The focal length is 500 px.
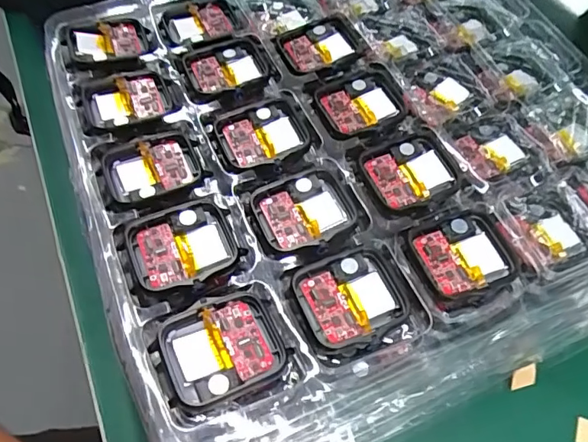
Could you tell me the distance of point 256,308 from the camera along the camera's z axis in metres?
0.198

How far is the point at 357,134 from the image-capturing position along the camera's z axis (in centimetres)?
24.5

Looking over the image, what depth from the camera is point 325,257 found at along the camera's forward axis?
0.686ft

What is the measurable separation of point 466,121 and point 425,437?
0.553 feet

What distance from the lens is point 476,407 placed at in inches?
10.66

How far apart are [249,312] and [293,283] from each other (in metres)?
0.021

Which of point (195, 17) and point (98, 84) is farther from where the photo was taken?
point (195, 17)

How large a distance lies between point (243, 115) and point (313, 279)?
0.312 feet

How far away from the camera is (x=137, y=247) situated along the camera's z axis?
21.1cm

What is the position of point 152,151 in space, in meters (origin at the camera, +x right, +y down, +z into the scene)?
(-0.068, -0.034, 0.239)

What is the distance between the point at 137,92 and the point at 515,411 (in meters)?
0.266

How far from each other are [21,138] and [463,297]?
126.6cm

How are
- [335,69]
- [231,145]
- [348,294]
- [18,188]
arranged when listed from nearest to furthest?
[348,294], [231,145], [335,69], [18,188]

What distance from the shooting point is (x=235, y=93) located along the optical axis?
0.256 m

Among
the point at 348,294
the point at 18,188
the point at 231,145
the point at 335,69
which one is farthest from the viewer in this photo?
the point at 18,188

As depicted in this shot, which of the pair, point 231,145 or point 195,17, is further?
point 195,17

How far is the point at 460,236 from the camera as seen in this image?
0.728 ft

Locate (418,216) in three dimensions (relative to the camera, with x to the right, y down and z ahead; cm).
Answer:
(5.6, -0.2, 22.3)

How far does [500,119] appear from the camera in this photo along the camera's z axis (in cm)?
26.8

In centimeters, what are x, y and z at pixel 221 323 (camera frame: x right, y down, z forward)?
(-2.8, 4.0, 19.3)

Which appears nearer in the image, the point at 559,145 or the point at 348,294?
the point at 348,294

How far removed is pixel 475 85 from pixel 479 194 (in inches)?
3.18

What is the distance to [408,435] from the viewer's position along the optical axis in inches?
10.17
